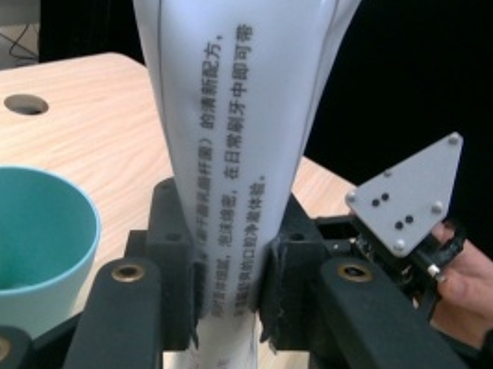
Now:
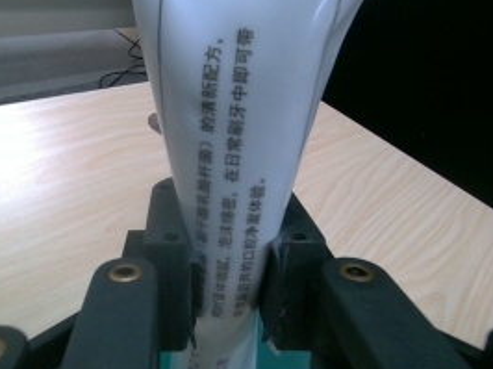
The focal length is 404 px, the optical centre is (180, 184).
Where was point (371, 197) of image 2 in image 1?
hidden
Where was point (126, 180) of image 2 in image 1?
out of view
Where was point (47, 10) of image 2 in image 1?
out of view
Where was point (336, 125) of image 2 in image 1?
hidden
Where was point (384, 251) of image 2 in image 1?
hidden
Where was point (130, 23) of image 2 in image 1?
[5, 21]
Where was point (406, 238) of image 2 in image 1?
hidden
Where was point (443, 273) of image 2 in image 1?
hidden
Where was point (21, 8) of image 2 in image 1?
out of view
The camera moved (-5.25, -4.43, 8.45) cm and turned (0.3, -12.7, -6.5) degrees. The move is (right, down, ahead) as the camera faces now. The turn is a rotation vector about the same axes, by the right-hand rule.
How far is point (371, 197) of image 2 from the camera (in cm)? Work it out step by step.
Same point in image 1: hidden, so can't triangulate
Estimated depth ≈ 40.4 cm
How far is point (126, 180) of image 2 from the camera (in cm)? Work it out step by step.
Same point in image 1: out of view, so can't triangulate
Estimated depth ≈ 33.7 cm
